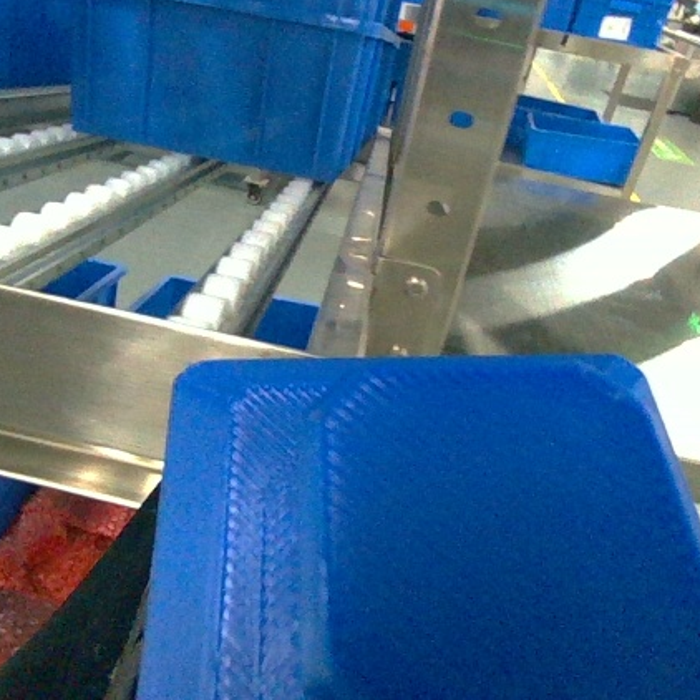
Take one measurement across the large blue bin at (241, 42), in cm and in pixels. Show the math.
Physical size: about 37.9 cm
Edge pixels: (77, 42), (397, 42)
Size in the image = 397 - 77 = 320 px
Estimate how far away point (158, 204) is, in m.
0.664
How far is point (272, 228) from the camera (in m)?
0.550
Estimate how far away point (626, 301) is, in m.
0.722
